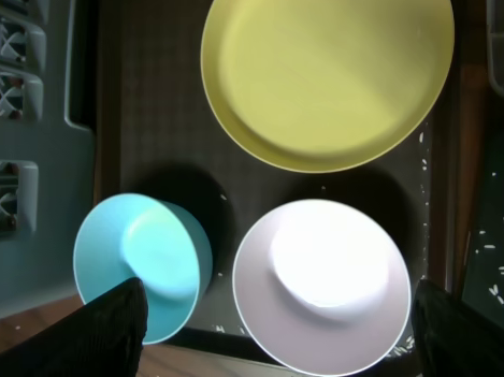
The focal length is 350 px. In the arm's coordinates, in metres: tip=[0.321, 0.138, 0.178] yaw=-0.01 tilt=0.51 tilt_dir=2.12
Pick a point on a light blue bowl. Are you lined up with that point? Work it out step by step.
Light blue bowl: at (141, 241)
Going straight down, the gripper lands at: (343, 228)
Offset right in the image: about -0.183 m
Offset up in the image: about -0.020 m
Image right, in the arm's axes = (cos(yaw), sin(yaw)) = (cos(-0.01), sin(-0.01)) = (1.000, -0.010)
Image up, in the arm's axes = (-sin(yaw), cos(yaw)) = (0.010, 1.000)
Move = offset right * image right + offset up * image up = -0.183 * (1.000, -0.010) + (-0.020) * (0.010, 1.000) = (-0.183, -0.018) m
New position = tip + move = (0.321, 0.138) + (-0.183, -0.018) = (0.138, 0.120) m
Length of the move = sqrt((-0.183)^2 + (-0.018)^2) = 0.184 m
Lined up (within 0.02 m)? 0.184 >= 0.02, so no
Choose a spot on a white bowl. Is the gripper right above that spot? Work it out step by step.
White bowl: at (322, 292)
Going straight down, the gripper lands at: (343, 228)
Offset right in the image: about -0.015 m
Offset up in the image: about -0.051 m
Image right, in the arm's axes = (cos(yaw), sin(yaw)) = (cos(-0.01), sin(-0.01)) = (1.000, -0.010)
Image up, in the arm's axes = (-sin(yaw), cos(yaw)) = (0.010, 1.000)
Move = offset right * image right + offset up * image up = -0.015 * (1.000, -0.010) + (-0.051) * (0.010, 1.000) = (-0.016, -0.051) m
New position = tip + move = (0.321, 0.138) + (-0.016, -0.051) = (0.305, 0.087) m
Length of the move = sqrt((-0.016)^2 + (-0.051)^2) = 0.053 m
Lined up (within 0.02 m)? 0.053 >= 0.02, so no
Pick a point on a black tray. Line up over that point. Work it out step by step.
Black tray: at (169, 157)
Going straight down, the gripper lands at: (343, 228)
Offset right in the image: about -0.155 m
Offset up in the image: about 0.056 m
Image right, in the arm's axes = (cos(yaw), sin(yaw)) = (cos(-0.01), sin(-0.01)) = (1.000, -0.010)
Image up, in the arm's axes = (-sin(yaw), cos(yaw)) = (0.010, 1.000)
Move = offset right * image right + offset up * image up = -0.155 * (1.000, -0.010) + 0.056 * (0.010, 1.000) = (-0.154, 0.058) m
New position = tip + move = (0.321, 0.138) + (-0.154, 0.058) = (0.167, 0.196) m
Length of the move = sqrt((-0.154)^2 + 0.058^2) = 0.165 m
Lined up already (within 0.02 m)? 0.165 >= 0.02, so no
